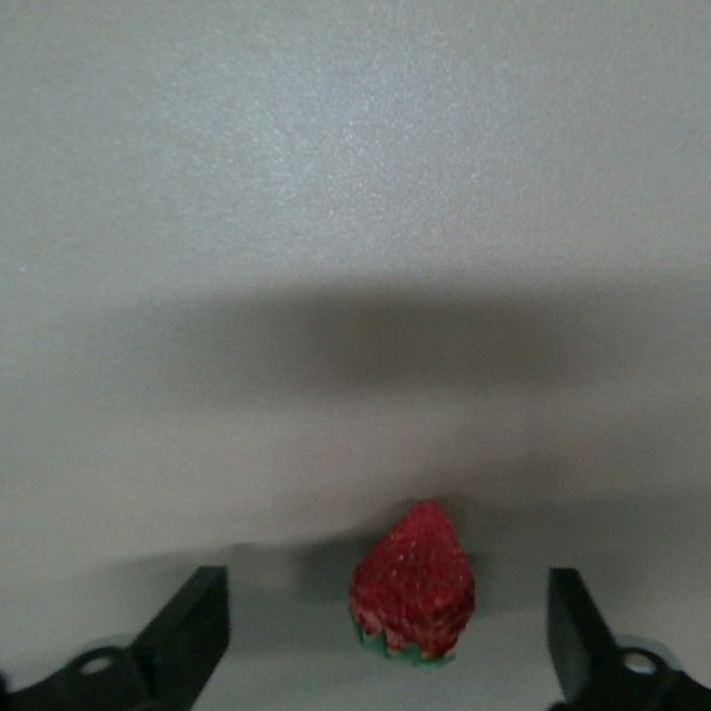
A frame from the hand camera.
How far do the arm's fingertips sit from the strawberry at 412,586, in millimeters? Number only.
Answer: 26
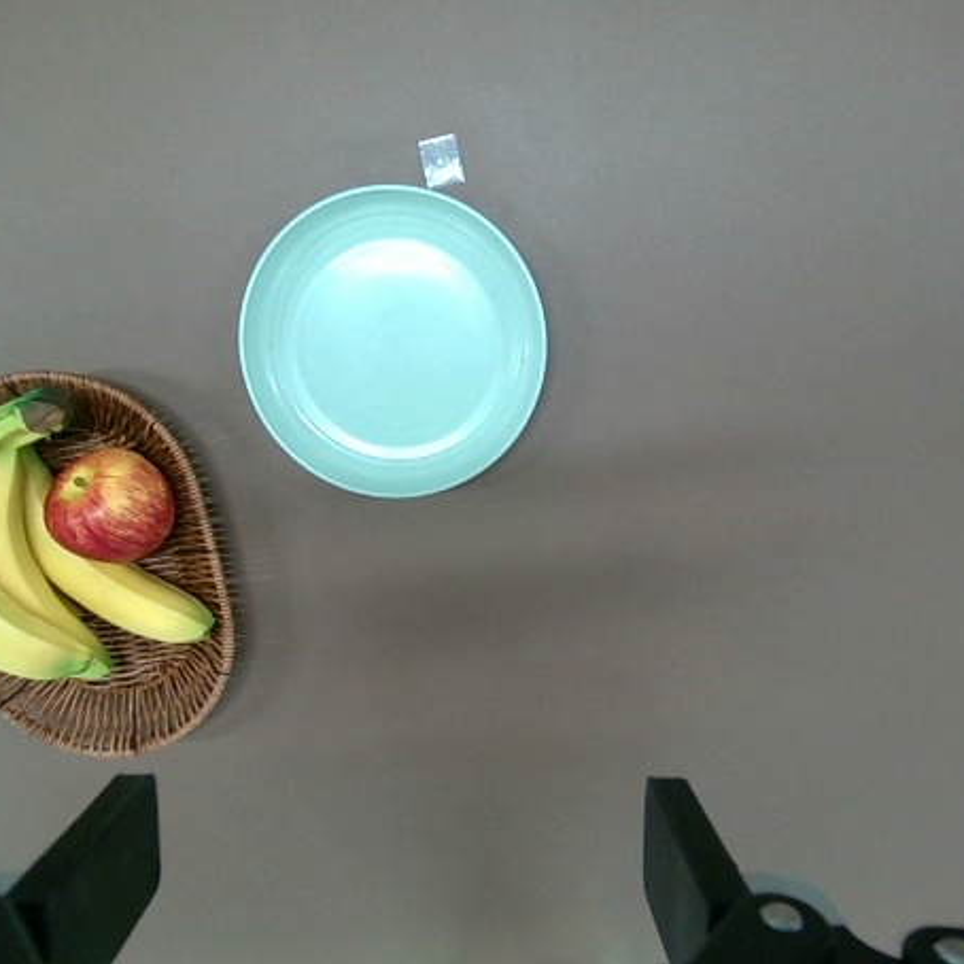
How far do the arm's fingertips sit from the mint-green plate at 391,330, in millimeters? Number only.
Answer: 413
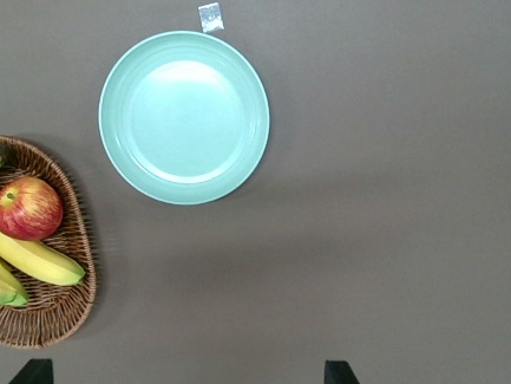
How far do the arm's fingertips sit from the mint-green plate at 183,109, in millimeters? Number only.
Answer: 414
